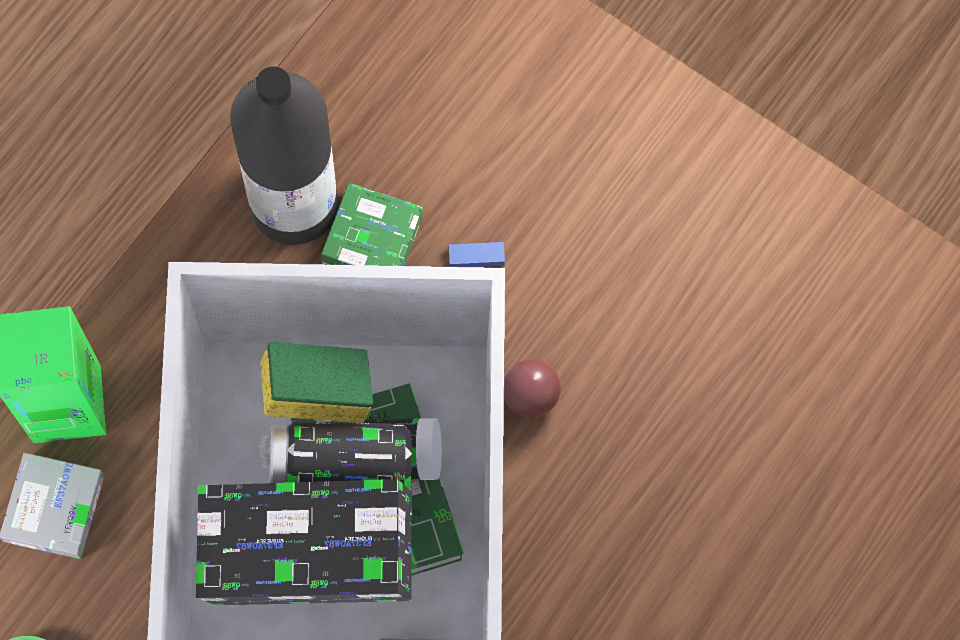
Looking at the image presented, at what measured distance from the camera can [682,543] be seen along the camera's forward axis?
2161 millimetres

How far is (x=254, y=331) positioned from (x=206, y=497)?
0.878 feet

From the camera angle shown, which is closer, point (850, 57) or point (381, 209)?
point (381, 209)

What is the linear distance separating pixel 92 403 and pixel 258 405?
0.173m

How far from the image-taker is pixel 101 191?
9.950 ft

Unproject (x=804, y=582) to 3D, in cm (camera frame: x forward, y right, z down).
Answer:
(215.2, 31.1, 25.2)

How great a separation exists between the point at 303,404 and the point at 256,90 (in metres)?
0.281

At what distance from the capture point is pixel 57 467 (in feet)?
7.033

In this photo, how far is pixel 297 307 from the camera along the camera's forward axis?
2.091 meters

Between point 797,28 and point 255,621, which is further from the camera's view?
point 797,28

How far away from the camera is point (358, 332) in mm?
2167

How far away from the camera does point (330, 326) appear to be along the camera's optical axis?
84.60 inches

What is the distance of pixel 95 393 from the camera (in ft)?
6.988

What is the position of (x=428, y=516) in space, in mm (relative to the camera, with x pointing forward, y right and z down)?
(2129, -49, 186)

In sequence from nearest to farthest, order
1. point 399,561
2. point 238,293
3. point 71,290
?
point 399,561
point 238,293
point 71,290

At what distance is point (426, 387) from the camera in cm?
219.8

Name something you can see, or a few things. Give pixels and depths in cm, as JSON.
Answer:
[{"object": "jar", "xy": [339, 452], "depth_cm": 199.3}, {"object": "bottle", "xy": [285, 156], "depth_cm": 201.4}]

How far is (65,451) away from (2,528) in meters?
0.099
